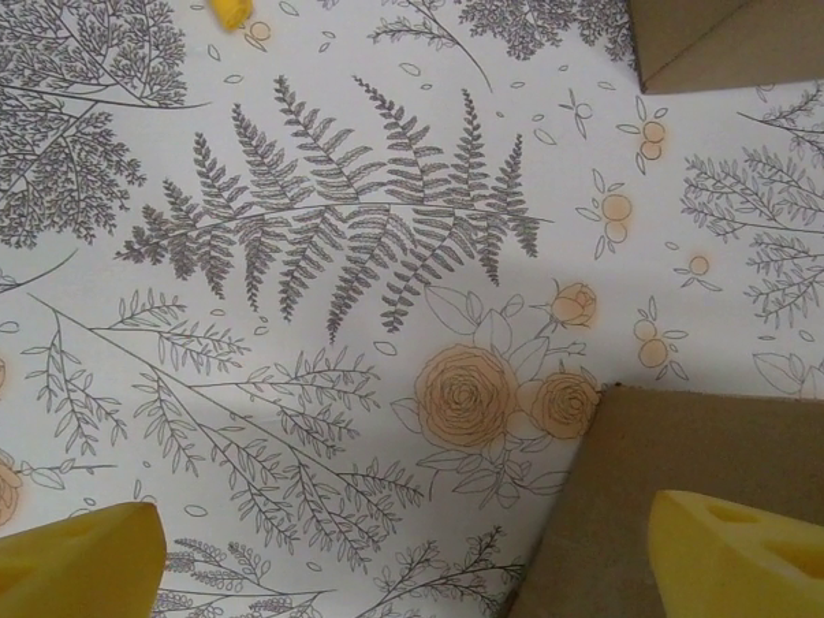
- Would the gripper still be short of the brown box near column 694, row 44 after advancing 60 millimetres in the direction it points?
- Yes.
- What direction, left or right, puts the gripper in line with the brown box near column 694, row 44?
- Right.
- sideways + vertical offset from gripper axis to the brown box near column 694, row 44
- Right: 106 millimetres and up: 81 millimetres.
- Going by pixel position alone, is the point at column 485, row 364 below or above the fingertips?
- Above.
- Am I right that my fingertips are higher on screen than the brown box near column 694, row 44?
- No.
